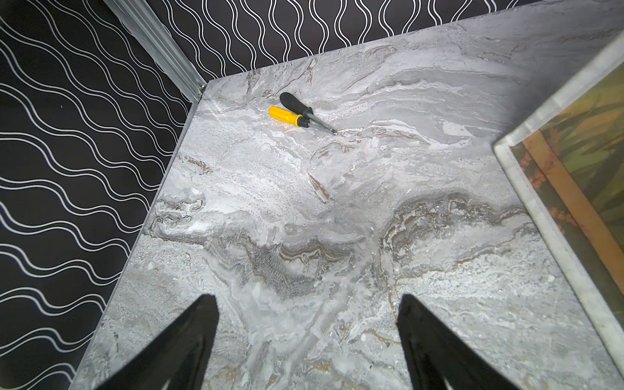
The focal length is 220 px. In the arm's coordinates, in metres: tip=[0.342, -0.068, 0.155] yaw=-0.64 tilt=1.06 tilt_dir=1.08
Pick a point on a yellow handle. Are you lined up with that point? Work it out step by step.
Yellow handle: pixel (278, 112)
Spot straight below the gripper: (346, 322)
Gap right in the picture ≈ -0.083 m
Gap up in the picture ≈ 0.284 m
Picture right, in the arm's axes = (cos(yaw), sin(yaw)) = (cos(-0.64), sin(-0.64)) = (0.802, -0.597)
Picture up, in the arm's axes = (-sin(yaw), cos(yaw)) = (0.597, 0.802)
Move = gap right * picture right + gap up * picture up = -0.083 * (0.802, -0.597) + 0.284 * (0.597, 0.802) = (0.103, 0.277) m
Target = tip + move = (0.342, -0.068) + (0.103, 0.277) = (0.445, 0.209) m
Distance to move = sqrt(0.103^2 + 0.277^2) = 0.296 m
Lined up (within 0.02 m)? 0.296 >= 0.02, so no
